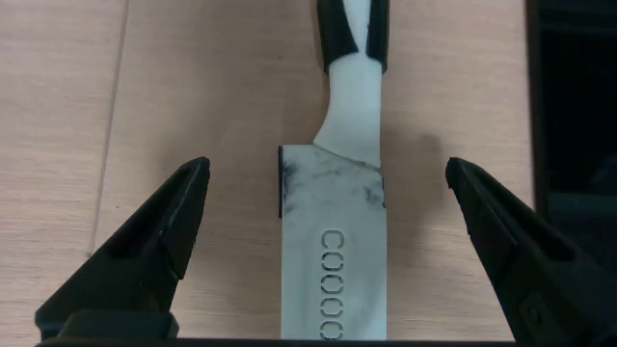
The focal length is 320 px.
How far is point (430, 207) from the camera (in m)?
0.16
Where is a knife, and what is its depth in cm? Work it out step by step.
Pixel: (333, 205)
Endpoints: (279, 169), (378, 170)
Size in pixels = √((378 − 279)² + (170 − 169)²) = 99 px
Real size ≈ 4.3 cm
Depth = focal length × real size / size in pixels = 320 × 4.3 / 99 = 13.9 cm
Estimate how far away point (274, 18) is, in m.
0.17
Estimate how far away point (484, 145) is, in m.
0.16
